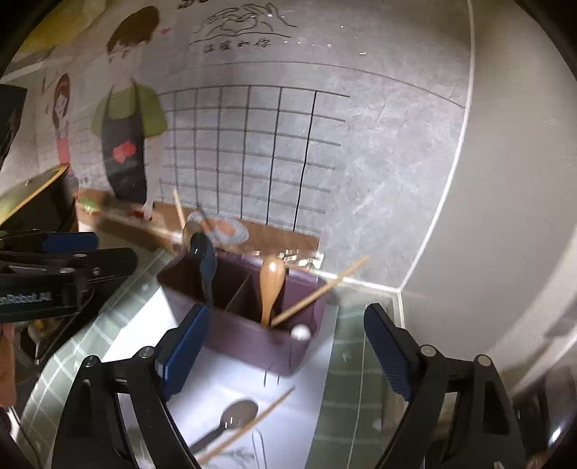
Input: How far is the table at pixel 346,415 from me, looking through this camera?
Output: Depth: 0.202 metres.
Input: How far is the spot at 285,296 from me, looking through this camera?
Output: Depth: 0.264 metres.
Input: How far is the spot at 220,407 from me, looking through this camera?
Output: Depth: 0.200 metres.
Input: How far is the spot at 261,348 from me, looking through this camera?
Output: Depth: 0.216 metres.
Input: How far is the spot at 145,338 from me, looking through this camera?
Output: Depth: 0.250 metres.
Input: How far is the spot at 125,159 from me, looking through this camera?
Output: Depth: 0.318 metres.
